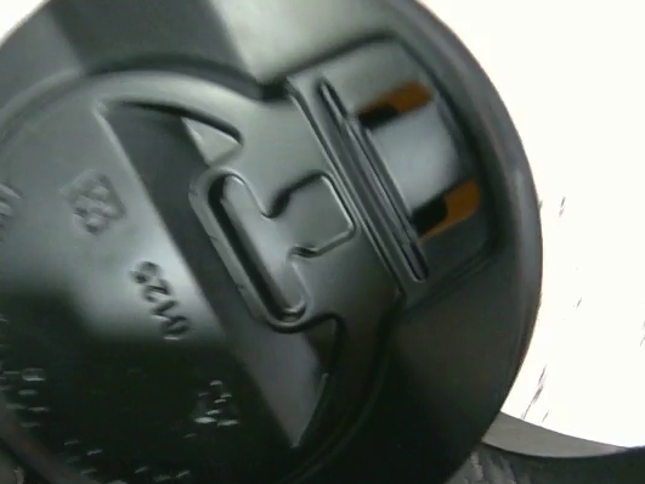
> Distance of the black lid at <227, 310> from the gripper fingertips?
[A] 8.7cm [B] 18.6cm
A
